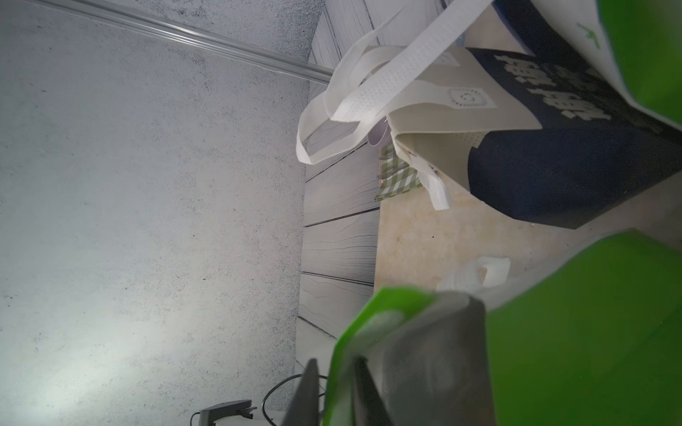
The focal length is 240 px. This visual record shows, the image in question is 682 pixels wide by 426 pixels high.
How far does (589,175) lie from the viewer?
18.9cm

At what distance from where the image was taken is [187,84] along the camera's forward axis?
23.26 inches

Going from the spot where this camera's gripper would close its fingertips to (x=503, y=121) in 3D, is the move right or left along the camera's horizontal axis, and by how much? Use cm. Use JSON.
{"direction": "right", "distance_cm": 10.4}

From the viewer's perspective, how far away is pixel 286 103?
67.4 centimetres

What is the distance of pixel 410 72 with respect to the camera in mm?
138

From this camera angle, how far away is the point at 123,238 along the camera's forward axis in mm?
553

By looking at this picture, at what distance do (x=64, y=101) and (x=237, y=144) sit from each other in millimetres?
347

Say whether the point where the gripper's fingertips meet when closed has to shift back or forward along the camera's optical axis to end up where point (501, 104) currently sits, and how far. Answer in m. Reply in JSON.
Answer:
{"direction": "forward", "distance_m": 0.061}

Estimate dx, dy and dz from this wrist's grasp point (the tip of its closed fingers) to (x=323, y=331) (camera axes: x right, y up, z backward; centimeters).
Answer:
(-4.0, -24.4, -62.2)

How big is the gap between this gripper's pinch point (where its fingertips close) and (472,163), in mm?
179

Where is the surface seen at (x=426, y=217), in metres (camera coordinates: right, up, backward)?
(0.187, 0.016, -0.495)

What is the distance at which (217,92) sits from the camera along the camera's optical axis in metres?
0.614

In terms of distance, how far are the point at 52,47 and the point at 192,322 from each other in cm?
63.2

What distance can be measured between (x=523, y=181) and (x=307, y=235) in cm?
54.8

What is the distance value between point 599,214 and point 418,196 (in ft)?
0.988

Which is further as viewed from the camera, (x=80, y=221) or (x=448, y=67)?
(x=80, y=221)

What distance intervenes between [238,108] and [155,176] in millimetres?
257

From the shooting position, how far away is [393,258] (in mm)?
604

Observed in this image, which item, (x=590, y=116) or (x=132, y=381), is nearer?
(x=590, y=116)

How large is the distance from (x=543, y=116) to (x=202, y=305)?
709 millimetres

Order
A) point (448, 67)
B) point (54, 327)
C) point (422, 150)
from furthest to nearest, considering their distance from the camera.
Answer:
1. point (54, 327)
2. point (448, 67)
3. point (422, 150)

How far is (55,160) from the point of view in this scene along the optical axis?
0.511 meters

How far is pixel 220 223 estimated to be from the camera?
62.3 cm

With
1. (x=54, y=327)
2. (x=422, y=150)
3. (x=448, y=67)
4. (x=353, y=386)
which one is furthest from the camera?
(x=54, y=327)

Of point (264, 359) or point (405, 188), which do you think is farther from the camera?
point (264, 359)

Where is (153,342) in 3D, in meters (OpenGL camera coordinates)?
(-0.442, -0.260, -0.577)

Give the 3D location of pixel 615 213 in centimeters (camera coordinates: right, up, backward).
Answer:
(28.0, 1.2, -24.0)
